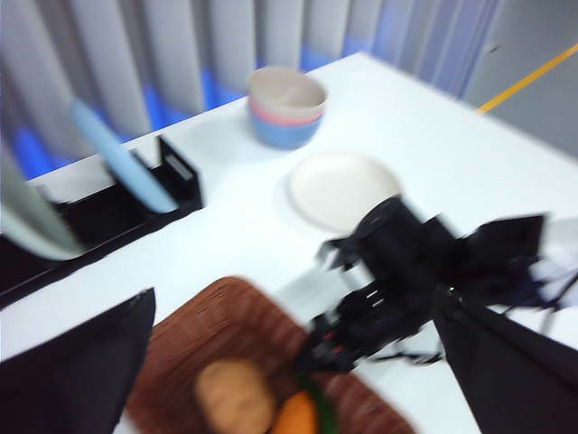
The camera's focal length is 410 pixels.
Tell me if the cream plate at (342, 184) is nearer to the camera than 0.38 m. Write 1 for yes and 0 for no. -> 0
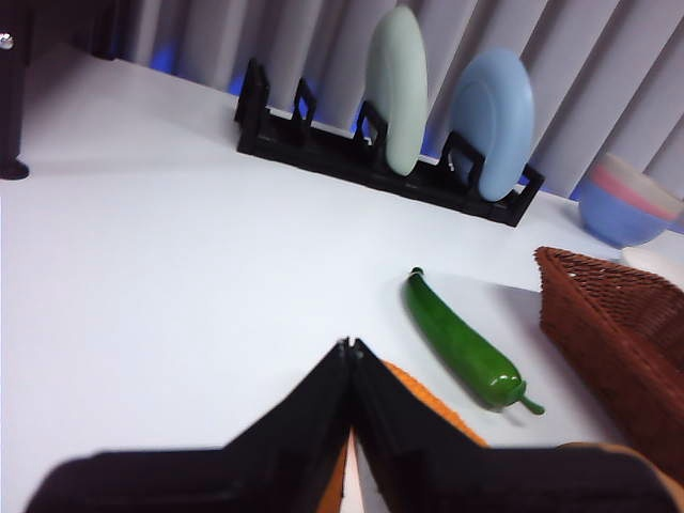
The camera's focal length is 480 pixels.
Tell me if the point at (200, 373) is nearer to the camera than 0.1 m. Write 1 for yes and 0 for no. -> 0
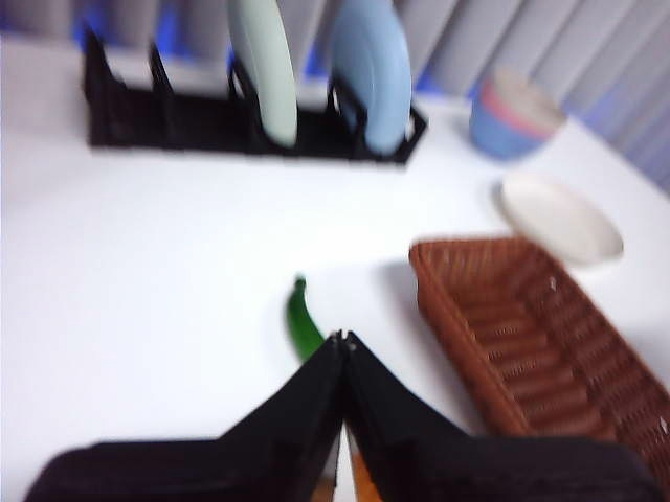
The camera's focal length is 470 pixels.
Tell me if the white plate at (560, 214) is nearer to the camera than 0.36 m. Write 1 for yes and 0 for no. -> 0
